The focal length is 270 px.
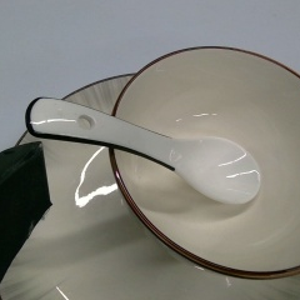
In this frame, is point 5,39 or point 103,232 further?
point 5,39

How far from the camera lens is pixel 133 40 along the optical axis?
0.808 feet

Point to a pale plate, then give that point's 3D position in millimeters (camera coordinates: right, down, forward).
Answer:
[76,250], at (-43, 59, 160)

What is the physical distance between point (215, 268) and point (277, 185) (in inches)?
3.30

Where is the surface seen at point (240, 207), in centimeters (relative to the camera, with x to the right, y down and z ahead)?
(5.5, 3.5, 16.3)

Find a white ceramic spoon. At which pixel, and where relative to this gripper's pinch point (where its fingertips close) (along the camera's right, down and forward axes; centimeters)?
(189, 156), offset (0.8, -0.4, 3.6)

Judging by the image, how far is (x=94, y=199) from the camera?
17.4cm

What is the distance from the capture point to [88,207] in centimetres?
17.2

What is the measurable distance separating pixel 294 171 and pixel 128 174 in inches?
3.74

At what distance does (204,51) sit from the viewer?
14.7cm

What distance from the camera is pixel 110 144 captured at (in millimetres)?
112

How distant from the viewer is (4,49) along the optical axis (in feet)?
0.764

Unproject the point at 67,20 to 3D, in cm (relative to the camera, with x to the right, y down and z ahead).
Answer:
(-7.7, -12.0, 25.3)

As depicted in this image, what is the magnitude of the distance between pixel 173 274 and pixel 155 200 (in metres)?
0.044

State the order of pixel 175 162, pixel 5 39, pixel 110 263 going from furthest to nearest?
pixel 5 39 > pixel 110 263 > pixel 175 162

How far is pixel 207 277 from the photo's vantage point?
158mm

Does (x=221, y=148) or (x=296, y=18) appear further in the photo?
(x=296, y=18)

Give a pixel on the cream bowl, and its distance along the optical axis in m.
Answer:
(270,100), 0.154 m

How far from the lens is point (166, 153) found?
134 millimetres

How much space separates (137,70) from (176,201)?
12.1 centimetres
